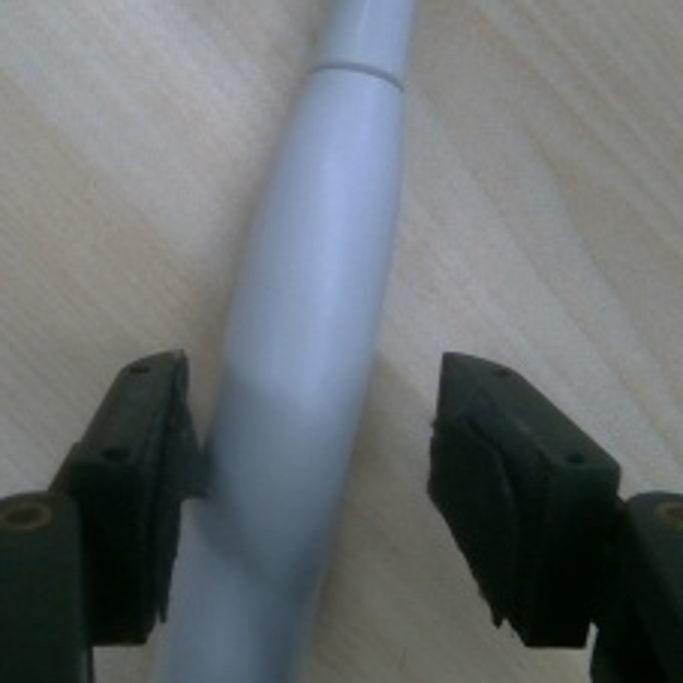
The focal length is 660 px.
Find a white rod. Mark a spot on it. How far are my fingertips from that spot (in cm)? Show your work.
Where the fingertips would meet: pixel (303, 395), depth ≈ 11.2 cm
White rod: pixel (320, 242), depth ≈ 10.8 cm
Forward = object depth - fingertip depth = 10.8 - 11.2 = -0.4 cm
Right of the fingertips ≈ 0.3 cm
Down from the fingertips ≈ -2.6 cm
Distance = √(forward² + right² + down²) = √((-0.4)² + 0.3² + (-2.6)²) = 2.6 cm
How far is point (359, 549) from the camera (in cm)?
12.8
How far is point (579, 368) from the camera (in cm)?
12.8
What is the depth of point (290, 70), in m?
0.120
